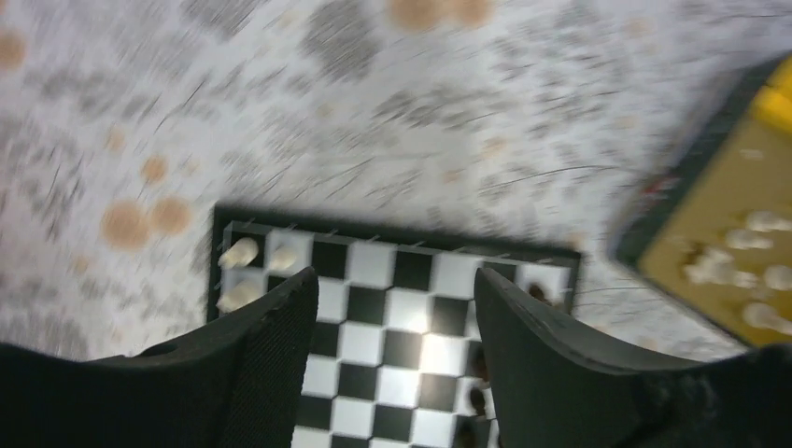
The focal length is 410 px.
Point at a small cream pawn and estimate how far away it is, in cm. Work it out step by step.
Location: (237, 257)
Endpoints: (224, 268), (255, 242)
Size in the image = sqrt((255 - 224)**2 + (268 - 242)**2) = 40 px
Real size ~ 3.2 cm
Depth = focal length * real size / size in the image = 410 * 3.2 / 40 = 32.8 cm
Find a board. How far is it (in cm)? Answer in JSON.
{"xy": [388, 382], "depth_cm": 31.6}
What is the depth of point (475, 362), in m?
0.311
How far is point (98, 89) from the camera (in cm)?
31.1
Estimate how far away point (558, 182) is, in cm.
30.7
